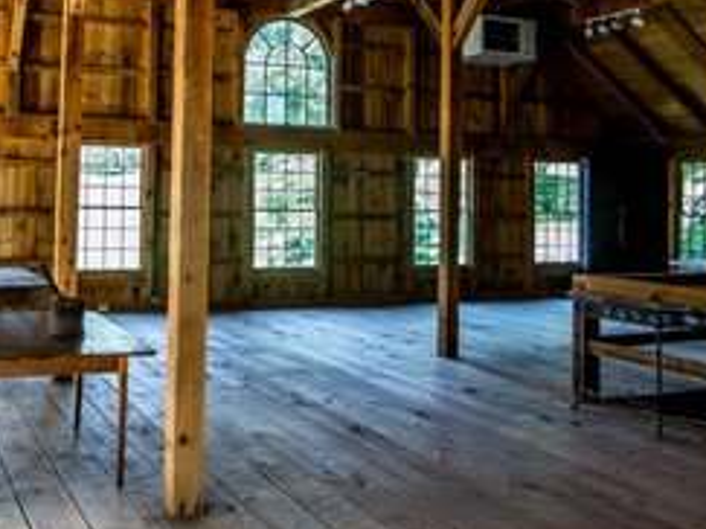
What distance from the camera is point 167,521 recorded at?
3.90 m

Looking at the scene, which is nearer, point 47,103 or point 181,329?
point 181,329

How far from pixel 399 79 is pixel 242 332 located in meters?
4.65

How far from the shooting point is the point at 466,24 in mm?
8055

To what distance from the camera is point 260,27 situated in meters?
11.2

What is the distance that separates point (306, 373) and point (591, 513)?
331cm

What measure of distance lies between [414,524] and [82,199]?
7.60 m

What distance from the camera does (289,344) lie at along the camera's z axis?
8.54 meters

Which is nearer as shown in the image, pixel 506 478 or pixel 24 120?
pixel 506 478

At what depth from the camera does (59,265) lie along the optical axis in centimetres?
705

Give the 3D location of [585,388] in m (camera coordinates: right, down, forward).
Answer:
(1.60, 0.83, 6.54)

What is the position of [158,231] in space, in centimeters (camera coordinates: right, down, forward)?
(-233, -41, 1078)

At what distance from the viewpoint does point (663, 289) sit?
226 inches

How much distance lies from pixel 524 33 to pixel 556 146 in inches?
91.5

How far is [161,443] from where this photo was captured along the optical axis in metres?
5.10

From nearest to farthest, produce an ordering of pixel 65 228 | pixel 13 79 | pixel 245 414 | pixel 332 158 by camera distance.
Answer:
pixel 245 414 < pixel 65 228 < pixel 13 79 < pixel 332 158

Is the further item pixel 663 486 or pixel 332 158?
pixel 332 158

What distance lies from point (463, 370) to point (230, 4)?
18.9ft

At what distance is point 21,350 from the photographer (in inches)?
170

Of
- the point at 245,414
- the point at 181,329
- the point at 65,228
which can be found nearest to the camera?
the point at 181,329

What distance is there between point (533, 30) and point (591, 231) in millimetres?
3460

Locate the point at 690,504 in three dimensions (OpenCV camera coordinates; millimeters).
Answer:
(1502, 1057, 4314)

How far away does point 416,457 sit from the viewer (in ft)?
16.1
